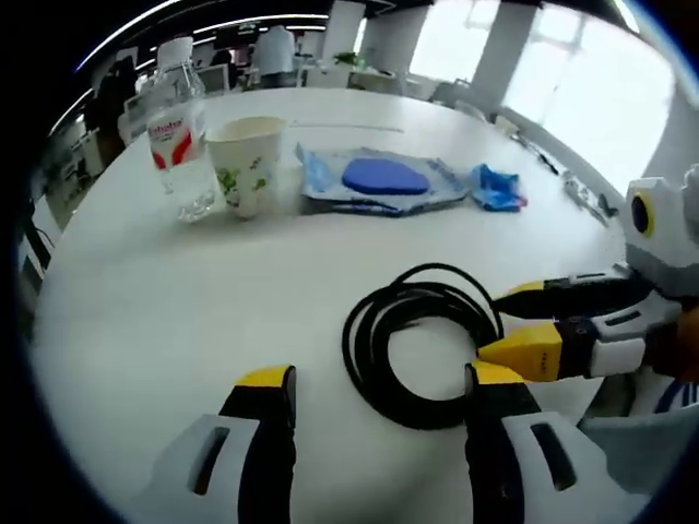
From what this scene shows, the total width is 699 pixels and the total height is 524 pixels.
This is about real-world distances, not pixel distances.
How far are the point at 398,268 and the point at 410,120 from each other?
1.754 feet

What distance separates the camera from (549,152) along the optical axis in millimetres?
1536

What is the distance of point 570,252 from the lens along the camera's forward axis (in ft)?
0.947

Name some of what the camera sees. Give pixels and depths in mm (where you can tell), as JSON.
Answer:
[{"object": "small blue wipes pack", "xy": [496, 186], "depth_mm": 318}, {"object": "flat blue-and-white packet", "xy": [382, 179], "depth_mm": 251}, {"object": "red label", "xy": [177, 131]}, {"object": "round white bench", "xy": [163, 318]}, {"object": "black coiled cable", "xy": [415, 344]}]

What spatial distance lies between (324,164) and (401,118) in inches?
16.29

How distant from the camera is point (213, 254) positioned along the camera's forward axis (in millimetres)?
158

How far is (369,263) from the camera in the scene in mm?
185

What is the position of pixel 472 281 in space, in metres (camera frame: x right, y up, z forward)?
(0.086, -0.010, 0.186)

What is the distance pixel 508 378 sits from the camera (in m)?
0.083

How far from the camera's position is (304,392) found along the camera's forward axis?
115mm

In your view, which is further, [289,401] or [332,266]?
[332,266]

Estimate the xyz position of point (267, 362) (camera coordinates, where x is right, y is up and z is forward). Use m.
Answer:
(-0.063, -0.056, 0.120)

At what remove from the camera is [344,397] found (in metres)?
0.118

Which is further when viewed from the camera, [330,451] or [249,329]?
[249,329]

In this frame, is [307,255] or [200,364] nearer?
[200,364]

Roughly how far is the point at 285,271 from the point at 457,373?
14.2 centimetres

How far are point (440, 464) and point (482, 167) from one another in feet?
1.119

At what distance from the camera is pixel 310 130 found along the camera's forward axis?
13.89 inches
